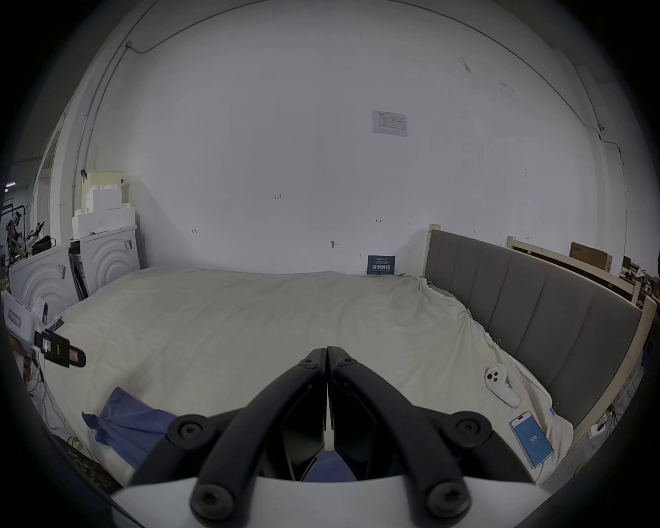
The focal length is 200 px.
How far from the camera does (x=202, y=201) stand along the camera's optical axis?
1.101 metres

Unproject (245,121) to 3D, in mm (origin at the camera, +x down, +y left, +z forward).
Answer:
(-920, 544, 960)

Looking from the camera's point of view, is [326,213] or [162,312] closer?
[162,312]

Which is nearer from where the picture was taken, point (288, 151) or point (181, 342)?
point (181, 342)

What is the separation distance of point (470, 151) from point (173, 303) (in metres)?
1.937

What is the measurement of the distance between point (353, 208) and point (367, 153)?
0.350 meters

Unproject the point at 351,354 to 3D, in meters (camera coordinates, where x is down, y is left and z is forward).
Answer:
(0.243, -0.056, 0.493)

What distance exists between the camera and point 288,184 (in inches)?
42.58

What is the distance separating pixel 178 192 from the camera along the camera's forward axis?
1077 millimetres

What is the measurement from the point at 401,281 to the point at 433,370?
0.653 m

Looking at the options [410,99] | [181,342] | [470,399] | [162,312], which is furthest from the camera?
[410,99]

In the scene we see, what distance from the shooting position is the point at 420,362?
1.441ft

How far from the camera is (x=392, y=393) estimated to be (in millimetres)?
61

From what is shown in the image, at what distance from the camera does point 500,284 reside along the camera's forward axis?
1.564 feet

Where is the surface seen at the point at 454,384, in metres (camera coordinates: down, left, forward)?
(0.287, -0.298, 0.349)

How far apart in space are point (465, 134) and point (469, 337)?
1333 millimetres

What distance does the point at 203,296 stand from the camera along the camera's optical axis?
75.5cm

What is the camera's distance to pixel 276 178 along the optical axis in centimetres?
107.1

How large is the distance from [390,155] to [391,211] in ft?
1.144

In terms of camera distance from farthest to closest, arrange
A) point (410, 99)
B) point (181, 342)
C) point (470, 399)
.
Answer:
1. point (410, 99)
2. point (181, 342)
3. point (470, 399)

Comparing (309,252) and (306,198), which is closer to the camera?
(306,198)

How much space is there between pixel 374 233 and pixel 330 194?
35.7 cm

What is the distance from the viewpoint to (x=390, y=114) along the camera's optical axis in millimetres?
950
